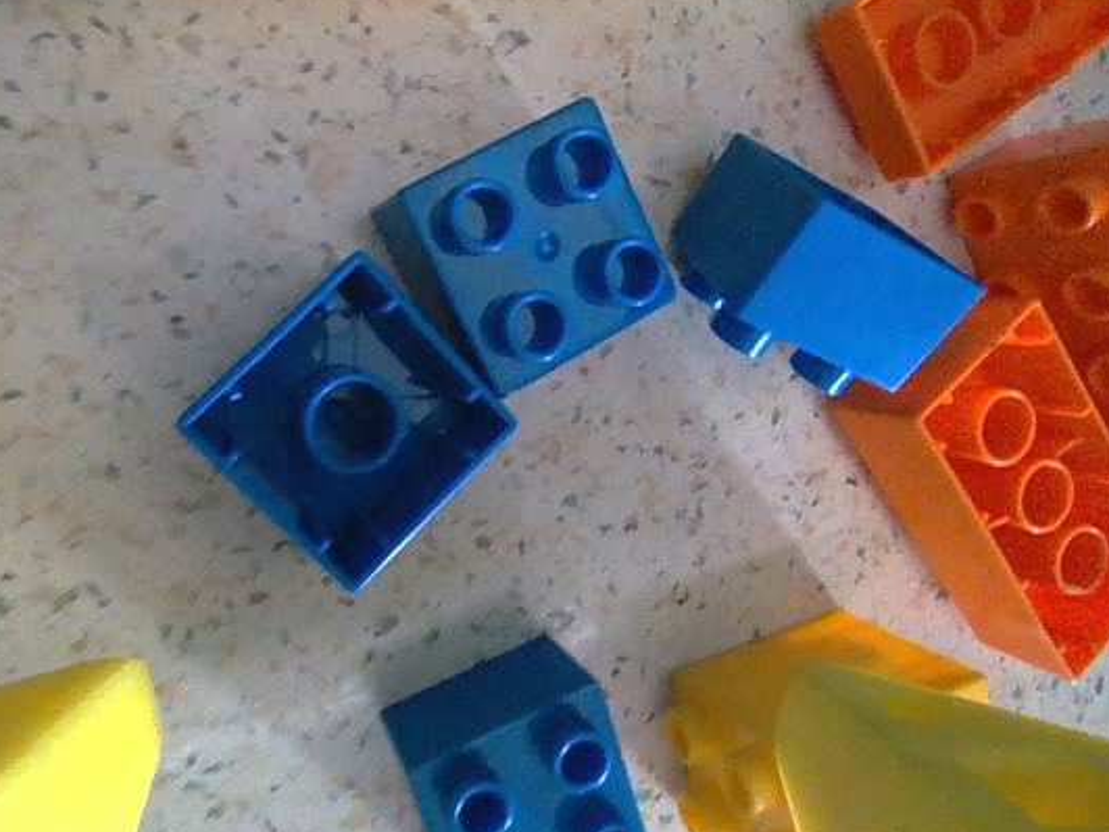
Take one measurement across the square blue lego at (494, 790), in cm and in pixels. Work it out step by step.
Physical span ≈ 3.0 cm
Edges: (423, 818), (617, 742)
Span in pixels = √((617 − 423)² + (818 − 742)²) = 208 px
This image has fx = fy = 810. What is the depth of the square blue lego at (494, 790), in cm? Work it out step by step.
Distance = focal length × physical span / span in pixels = 810 × 3.0 / 208 = 11.7 cm
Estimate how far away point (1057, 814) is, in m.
0.069
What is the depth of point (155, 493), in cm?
11.8
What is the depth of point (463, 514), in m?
0.132
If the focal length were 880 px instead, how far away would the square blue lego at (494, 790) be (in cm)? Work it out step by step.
Distance = focal length × physical span / span in pixels = 880 × 3.0 / 208 = 12.7 cm
